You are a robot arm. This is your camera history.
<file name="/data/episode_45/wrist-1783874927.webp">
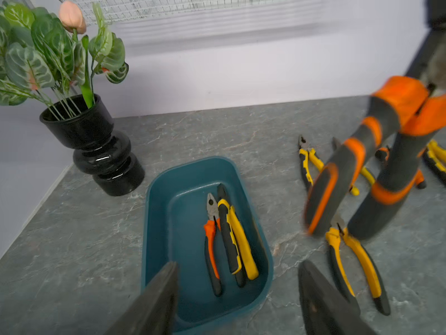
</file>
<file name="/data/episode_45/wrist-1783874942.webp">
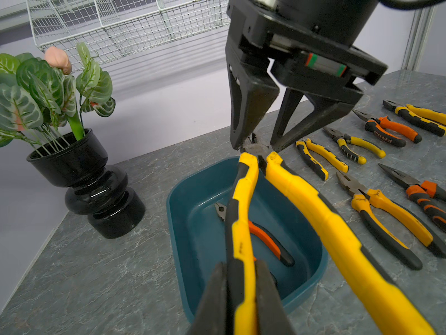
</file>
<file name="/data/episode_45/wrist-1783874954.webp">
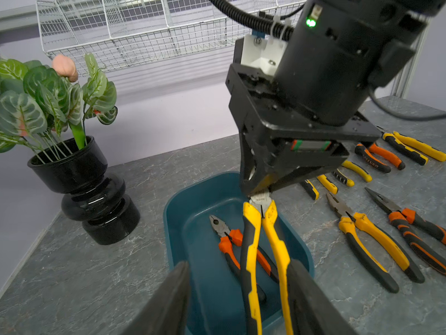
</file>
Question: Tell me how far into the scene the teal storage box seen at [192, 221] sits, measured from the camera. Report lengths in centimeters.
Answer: 38.4cm.

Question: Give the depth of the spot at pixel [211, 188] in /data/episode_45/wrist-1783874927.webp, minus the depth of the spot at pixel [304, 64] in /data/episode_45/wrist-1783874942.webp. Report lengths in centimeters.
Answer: 30.0cm.

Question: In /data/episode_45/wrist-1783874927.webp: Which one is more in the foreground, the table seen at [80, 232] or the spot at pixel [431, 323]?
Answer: The spot at pixel [431, 323].

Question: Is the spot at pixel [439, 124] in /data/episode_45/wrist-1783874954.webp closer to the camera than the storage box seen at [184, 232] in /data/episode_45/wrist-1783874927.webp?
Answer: No.

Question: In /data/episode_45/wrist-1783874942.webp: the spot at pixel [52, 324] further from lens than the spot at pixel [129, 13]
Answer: No.

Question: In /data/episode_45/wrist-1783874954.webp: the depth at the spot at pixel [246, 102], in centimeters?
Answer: 11.0cm.

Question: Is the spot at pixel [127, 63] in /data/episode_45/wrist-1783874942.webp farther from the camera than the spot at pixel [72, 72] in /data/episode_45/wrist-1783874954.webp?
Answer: Yes.

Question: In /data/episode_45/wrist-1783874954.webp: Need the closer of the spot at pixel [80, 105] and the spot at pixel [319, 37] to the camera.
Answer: The spot at pixel [319, 37].

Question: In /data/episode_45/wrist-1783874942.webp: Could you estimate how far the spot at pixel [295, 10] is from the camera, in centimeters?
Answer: 9.4cm.

